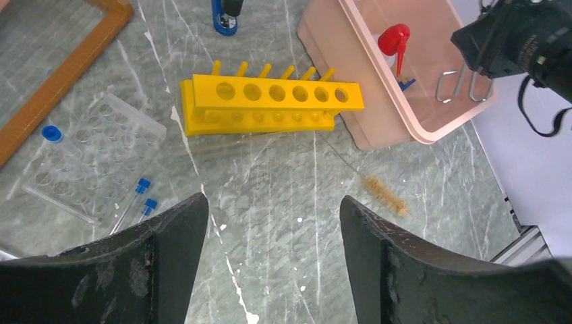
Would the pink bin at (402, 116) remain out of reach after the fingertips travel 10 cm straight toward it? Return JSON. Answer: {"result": true}
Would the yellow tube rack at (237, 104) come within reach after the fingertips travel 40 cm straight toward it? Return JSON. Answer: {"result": true}
